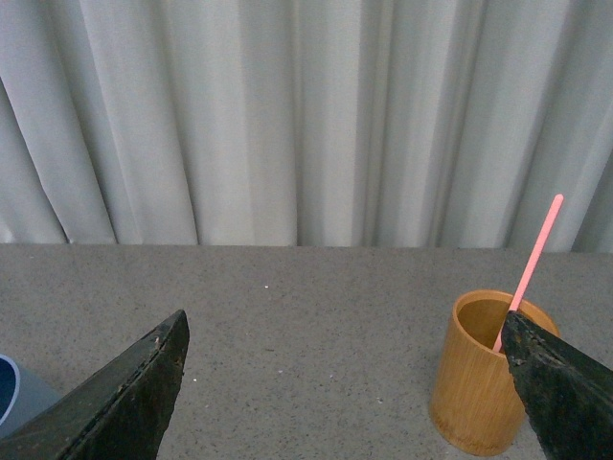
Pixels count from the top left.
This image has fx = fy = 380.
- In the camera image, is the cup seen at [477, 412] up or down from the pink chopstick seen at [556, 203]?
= down
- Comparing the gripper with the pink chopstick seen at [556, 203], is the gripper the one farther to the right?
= No.
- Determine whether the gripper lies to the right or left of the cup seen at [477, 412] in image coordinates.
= left
